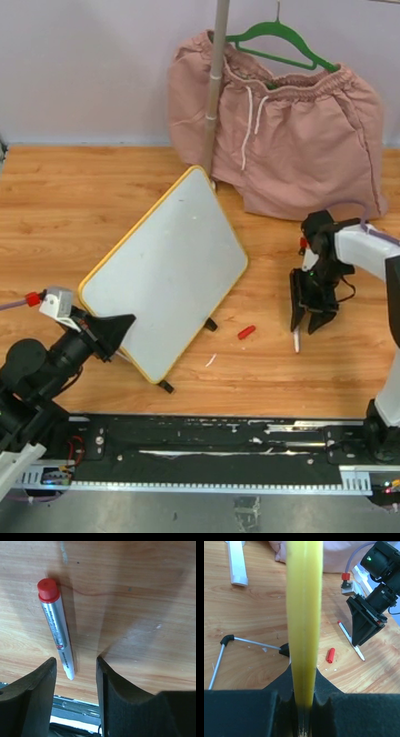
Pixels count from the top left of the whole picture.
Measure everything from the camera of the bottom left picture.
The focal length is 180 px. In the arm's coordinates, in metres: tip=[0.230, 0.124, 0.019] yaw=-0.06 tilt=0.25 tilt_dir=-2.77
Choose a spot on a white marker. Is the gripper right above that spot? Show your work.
White marker: at (57, 629)
Going straight down, the gripper lands at: (78, 655)
Offset right in the picture: about -0.010 m
Offset up in the picture: about 0.047 m
Picture right, in the arm's axes = (cos(yaw), sin(yaw)) = (cos(-0.06), sin(-0.06)) = (0.998, -0.060)
Picture up, in the arm's axes = (-sin(yaw), cos(yaw)) = (0.060, 0.998)
Move = offset right * picture right + offset up * picture up = -0.010 * (0.998, -0.060) + 0.047 * (0.060, 0.998) = (-0.007, 0.048) m
Target = tip + move = (0.230, 0.124) + (-0.007, 0.048) = (0.223, 0.172) m
Distance to move = sqrt((-0.007)^2 + 0.048^2) = 0.049 m
Lined up (within 0.02 m)? 0.049 >= 0.02, so no
